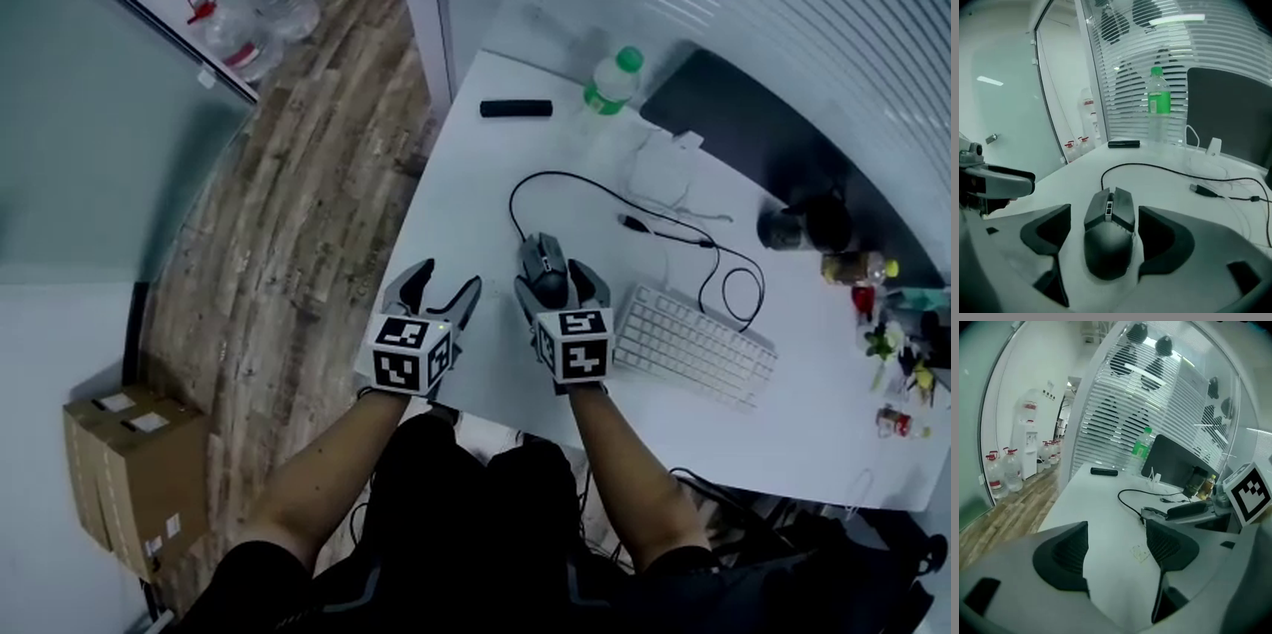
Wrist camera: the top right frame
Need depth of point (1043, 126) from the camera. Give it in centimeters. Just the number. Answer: 90.3
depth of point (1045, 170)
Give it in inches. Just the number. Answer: 40.1
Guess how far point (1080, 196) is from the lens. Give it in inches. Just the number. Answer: 6.5
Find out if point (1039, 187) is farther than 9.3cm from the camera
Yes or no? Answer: yes
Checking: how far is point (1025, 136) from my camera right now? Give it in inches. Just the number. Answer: 30.3
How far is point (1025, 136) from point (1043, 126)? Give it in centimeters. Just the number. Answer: 25.4
